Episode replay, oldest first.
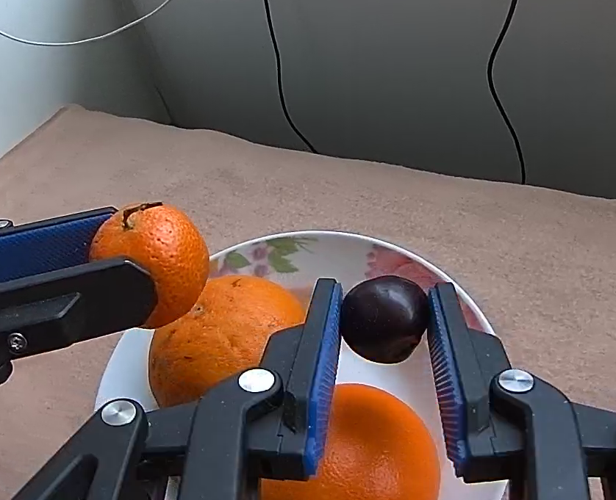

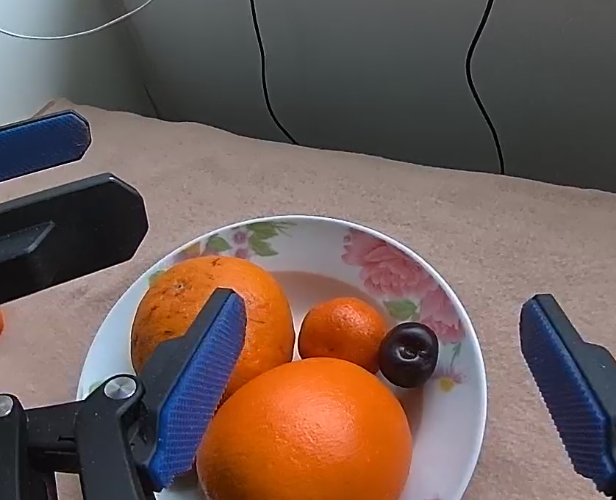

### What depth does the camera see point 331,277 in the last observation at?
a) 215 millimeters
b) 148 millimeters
a) 215 millimeters

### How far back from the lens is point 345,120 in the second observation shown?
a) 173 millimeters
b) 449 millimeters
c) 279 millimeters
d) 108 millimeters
b) 449 millimeters

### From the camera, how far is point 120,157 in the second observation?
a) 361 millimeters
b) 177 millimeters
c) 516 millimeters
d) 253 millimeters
a) 361 millimeters

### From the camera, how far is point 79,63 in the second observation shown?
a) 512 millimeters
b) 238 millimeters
a) 512 millimeters

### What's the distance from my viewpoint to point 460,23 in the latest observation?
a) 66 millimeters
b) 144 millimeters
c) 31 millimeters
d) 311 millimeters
d) 311 millimeters

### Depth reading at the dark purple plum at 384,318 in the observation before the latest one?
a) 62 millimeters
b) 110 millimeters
b) 110 millimeters

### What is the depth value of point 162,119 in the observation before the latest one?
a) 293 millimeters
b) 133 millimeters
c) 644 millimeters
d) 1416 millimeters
c) 644 millimeters

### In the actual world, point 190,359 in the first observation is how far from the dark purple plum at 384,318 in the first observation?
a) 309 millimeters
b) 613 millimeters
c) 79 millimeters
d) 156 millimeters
c) 79 millimeters

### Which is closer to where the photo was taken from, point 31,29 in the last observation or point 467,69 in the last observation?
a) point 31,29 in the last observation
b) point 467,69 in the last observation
b) point 467,69 in the last observation

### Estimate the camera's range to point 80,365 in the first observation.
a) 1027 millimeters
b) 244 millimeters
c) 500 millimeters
b) 244 millimeters

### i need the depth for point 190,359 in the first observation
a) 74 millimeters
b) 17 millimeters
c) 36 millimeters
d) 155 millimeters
d) 155 millimeters

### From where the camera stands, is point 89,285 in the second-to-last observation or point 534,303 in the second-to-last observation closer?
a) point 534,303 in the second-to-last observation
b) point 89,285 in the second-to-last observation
b) point 89,285 in the second-to-last observation

